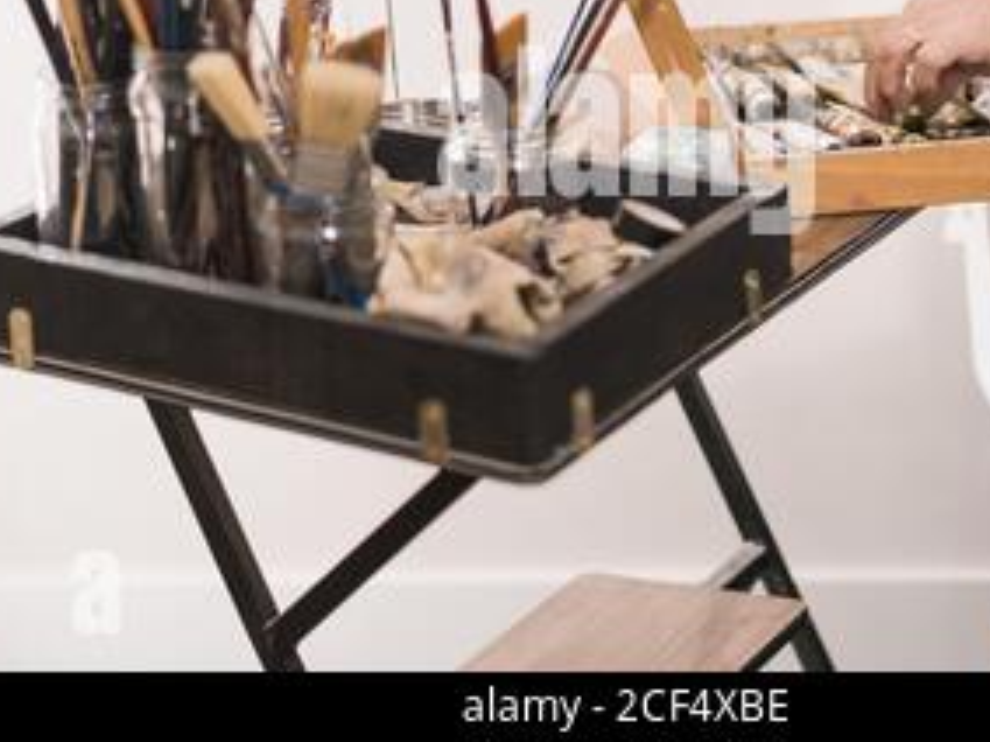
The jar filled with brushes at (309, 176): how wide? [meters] 0.08 m
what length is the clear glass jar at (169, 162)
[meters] 0.14 m
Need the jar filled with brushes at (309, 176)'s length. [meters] 0.18 m
